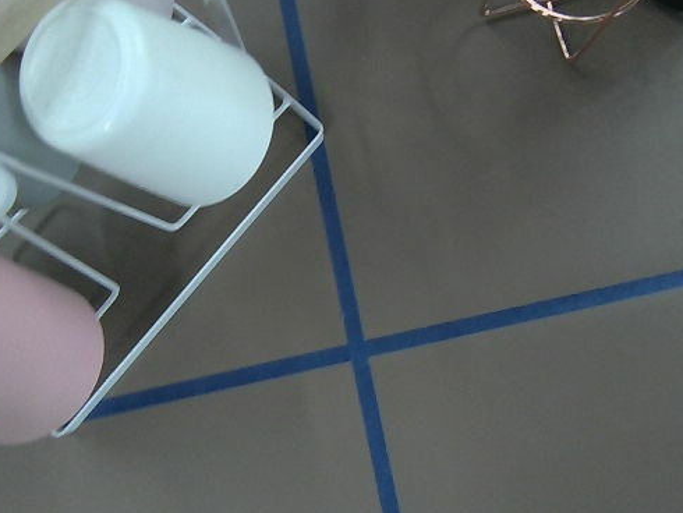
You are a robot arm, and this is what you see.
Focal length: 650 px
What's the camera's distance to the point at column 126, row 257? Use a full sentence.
The range from the camera to the point at column 126, row 257 is 384 millimetres.
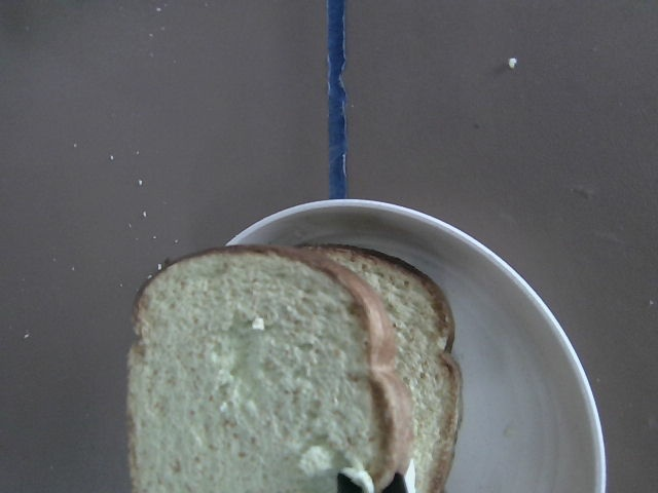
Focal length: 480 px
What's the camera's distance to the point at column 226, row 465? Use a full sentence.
The range from the camera to the point at column 226, row 465 is 140 millimetres.
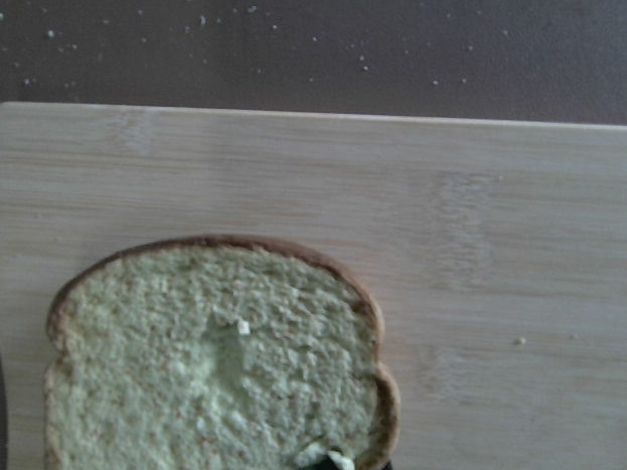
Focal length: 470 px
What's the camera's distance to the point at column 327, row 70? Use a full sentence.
The range from the camera to the point at column 327, row 70 is 167 millimetres.
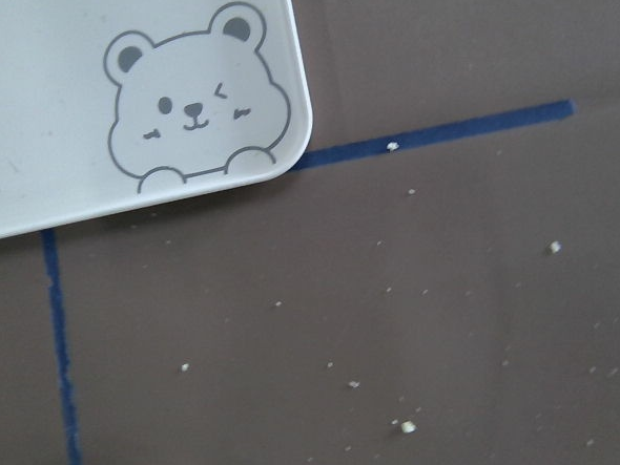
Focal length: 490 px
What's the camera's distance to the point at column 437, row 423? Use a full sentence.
The range from the camera to the point at column 437, row 423 is 274 millimetres.
